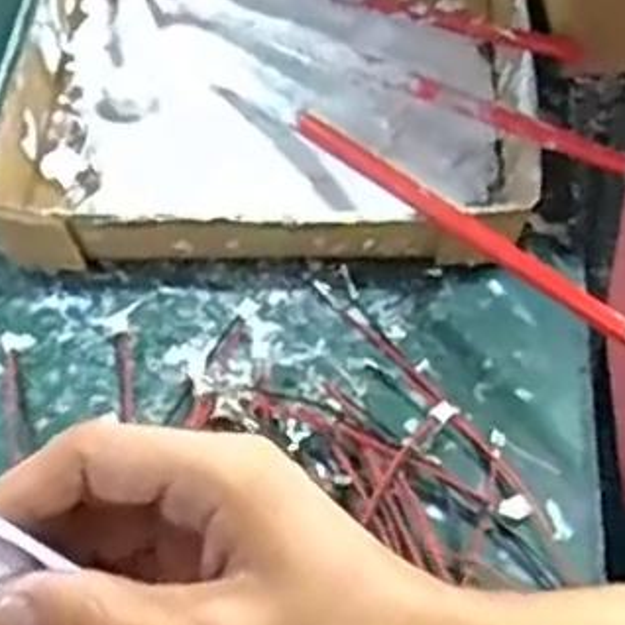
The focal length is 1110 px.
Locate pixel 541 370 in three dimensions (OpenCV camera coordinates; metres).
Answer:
(0.094, 0.024, 0.452)

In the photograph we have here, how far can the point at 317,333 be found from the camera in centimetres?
47.3

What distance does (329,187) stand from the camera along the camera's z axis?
0.51 meters

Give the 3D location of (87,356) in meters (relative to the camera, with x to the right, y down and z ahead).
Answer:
(-0.092, 0.017, 0.479)

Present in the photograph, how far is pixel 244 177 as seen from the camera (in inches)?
20.60

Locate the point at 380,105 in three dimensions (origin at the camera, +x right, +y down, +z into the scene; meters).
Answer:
(0.033, -0.100, 0.533)

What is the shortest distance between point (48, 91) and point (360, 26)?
6.33 inches

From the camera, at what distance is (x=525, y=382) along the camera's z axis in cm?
45.0

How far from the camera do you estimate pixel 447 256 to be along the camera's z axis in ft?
1.56

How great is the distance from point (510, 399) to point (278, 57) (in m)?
0.22

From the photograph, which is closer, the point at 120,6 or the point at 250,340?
the point at 250,340

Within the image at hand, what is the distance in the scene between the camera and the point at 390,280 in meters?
0.48

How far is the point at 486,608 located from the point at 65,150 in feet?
1.05

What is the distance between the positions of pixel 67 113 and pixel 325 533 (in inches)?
12.38

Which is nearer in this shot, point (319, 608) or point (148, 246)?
point (319, 608)

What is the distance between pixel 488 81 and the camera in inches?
21.77

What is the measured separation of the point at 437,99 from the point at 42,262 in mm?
189

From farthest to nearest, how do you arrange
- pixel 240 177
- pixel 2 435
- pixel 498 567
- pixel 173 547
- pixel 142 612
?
pixel 240 177, pixel 2 435, pixel 498 567, pixel 173 547, pixel 142 612

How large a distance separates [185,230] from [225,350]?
2.11 inches

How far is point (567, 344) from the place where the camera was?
0.46m

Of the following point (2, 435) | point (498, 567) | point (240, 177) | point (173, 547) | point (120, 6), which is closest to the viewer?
point (173, 547)

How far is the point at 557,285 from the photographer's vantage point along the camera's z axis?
403 mm
